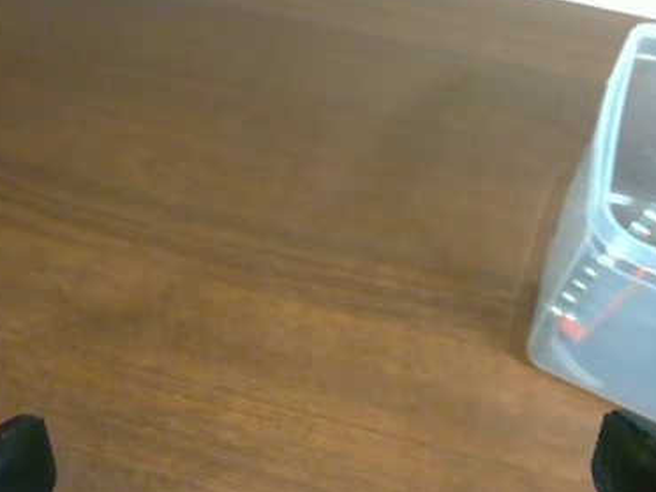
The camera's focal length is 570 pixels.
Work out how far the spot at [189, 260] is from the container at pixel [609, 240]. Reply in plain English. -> 0.192 m
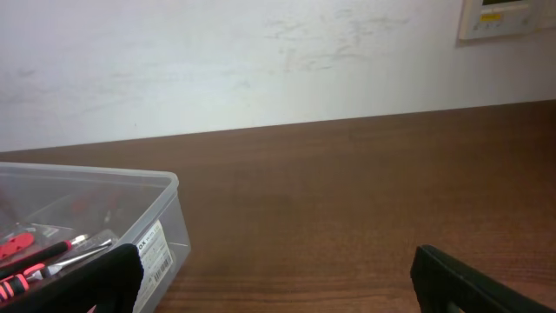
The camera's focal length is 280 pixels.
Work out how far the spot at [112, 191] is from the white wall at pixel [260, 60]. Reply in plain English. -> 0.358 m
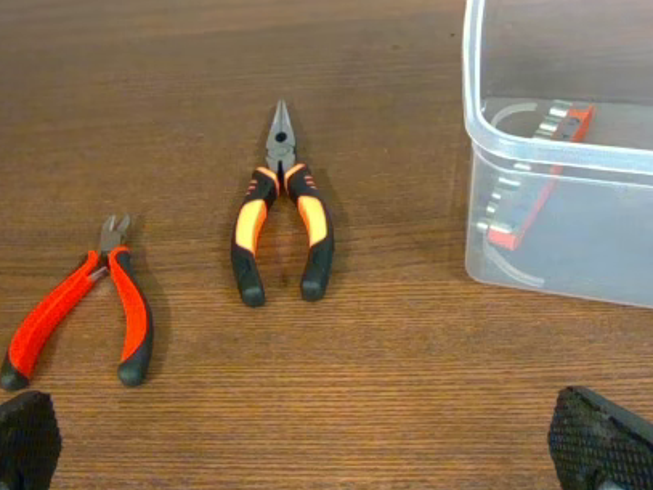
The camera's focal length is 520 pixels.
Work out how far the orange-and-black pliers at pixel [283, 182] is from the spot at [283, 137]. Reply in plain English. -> 0.038 m
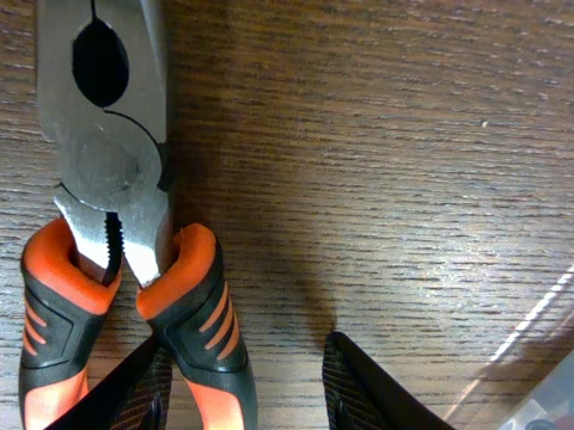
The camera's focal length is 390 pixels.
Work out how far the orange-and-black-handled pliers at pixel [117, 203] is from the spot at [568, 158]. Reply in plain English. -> 0.089 m
